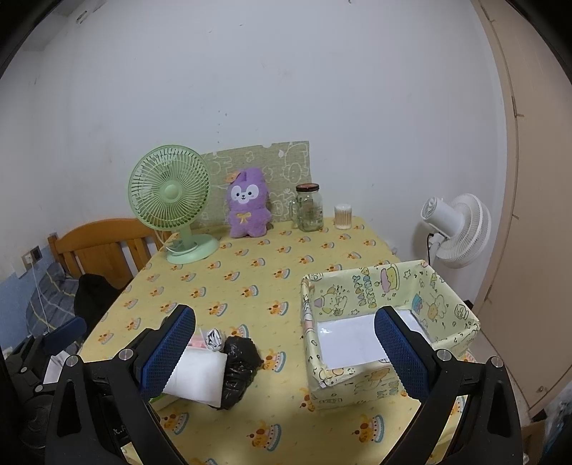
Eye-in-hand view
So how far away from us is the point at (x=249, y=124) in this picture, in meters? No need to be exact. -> That's 0.65 meters.
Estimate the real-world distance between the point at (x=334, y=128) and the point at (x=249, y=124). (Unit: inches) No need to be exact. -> Somewhere around 11 inches.
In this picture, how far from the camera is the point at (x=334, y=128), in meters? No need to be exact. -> I'd estimate 0.65 meters.
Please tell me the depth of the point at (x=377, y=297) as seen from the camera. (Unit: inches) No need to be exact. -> That's 12 inches.
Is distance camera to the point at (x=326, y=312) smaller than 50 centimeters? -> yes
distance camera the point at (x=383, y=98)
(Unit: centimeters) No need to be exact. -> 60 centimeters from the camera.
